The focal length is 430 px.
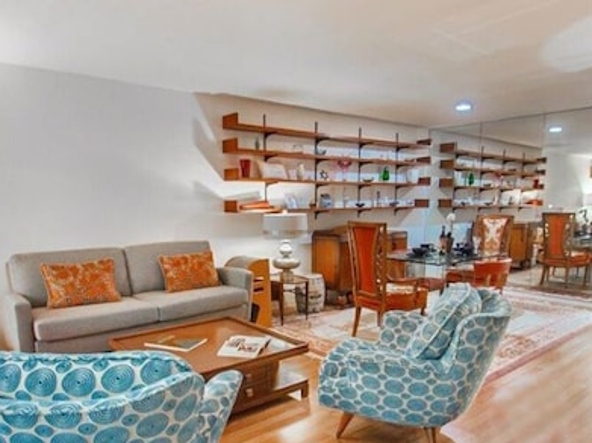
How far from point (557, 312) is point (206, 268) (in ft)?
13.3

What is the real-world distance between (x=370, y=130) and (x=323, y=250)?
1.93m

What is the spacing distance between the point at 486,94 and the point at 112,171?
12.9ft

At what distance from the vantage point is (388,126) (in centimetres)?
645

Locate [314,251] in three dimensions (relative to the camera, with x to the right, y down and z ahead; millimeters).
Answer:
(238, 420, 5631)

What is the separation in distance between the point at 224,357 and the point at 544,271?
17.4 ft

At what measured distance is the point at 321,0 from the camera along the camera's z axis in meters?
2.49

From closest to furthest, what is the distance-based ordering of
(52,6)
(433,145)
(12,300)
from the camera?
1. (52,6)
2. (12,300)
3. (433,145)

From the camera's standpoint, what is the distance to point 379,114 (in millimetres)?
5769

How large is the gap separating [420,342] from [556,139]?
4909mm

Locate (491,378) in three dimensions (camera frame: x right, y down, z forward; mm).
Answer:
(1470, 1193, 3124)

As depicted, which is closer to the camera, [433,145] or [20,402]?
[20,402]

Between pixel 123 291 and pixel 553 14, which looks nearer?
pixel 553 14

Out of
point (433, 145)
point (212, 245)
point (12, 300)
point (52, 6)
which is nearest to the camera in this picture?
point (52, 6)

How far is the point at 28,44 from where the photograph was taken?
3.18 m

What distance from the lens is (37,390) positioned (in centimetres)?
131

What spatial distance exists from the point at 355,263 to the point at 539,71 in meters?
2.33

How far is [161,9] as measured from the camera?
2.61 m

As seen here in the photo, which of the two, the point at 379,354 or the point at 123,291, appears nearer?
the point at 379,354

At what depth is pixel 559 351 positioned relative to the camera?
3.70m

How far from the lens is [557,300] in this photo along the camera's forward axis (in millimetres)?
5456

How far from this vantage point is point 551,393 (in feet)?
9.45

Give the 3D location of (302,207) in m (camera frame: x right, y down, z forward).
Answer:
(0.07, -0.15, 5.39)
